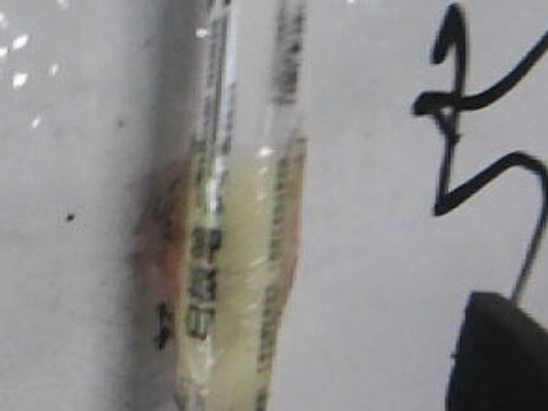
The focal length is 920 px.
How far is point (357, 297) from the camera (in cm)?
19.9
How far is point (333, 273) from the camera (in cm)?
19.4
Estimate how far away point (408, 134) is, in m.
0.20
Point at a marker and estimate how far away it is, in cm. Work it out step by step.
Location: (250, 145)
Edges: (190, 202), (298, 213)
Size in the image = √((298 - 190)² + (213 - 202)²) = 109 px
True size ≈ 1.8 cm
Distance from the camera = focal length · true size / size in the image = 920 · 1.8 / 109 = 15.2 cm
